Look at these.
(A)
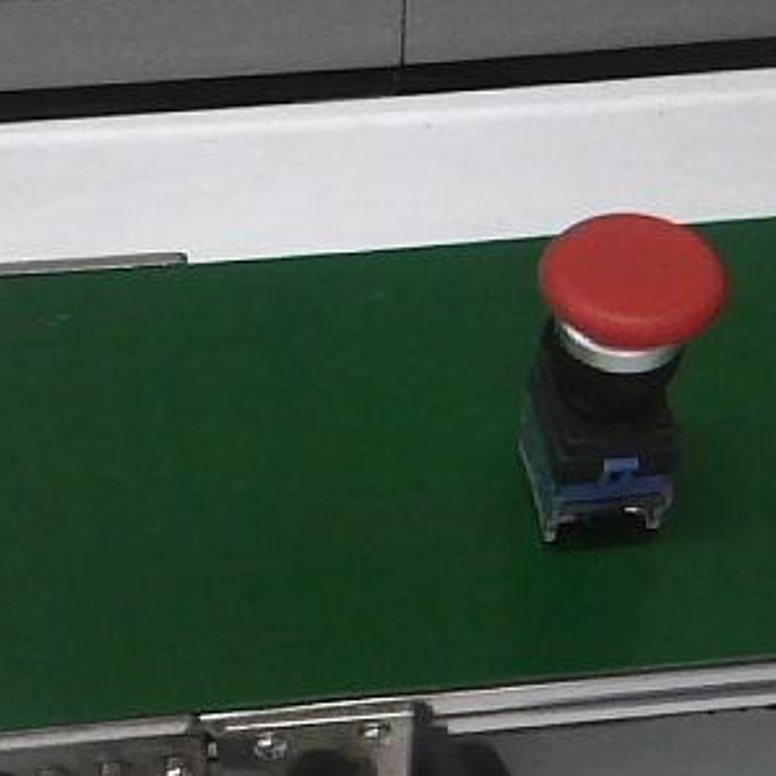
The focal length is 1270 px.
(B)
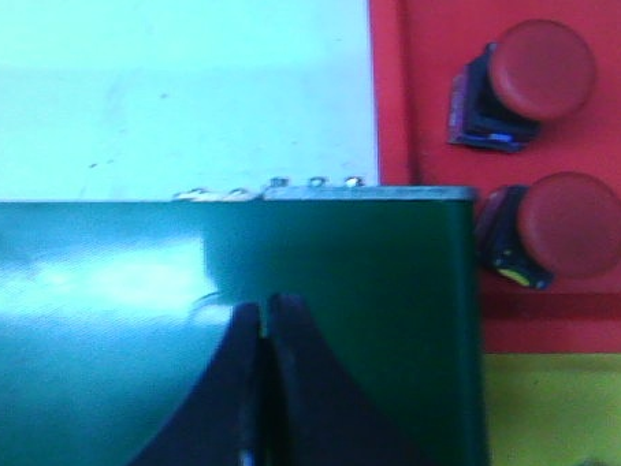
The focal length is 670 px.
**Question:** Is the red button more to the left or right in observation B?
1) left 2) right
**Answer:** 2

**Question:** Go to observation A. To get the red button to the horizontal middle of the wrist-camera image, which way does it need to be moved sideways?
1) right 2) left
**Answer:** 2

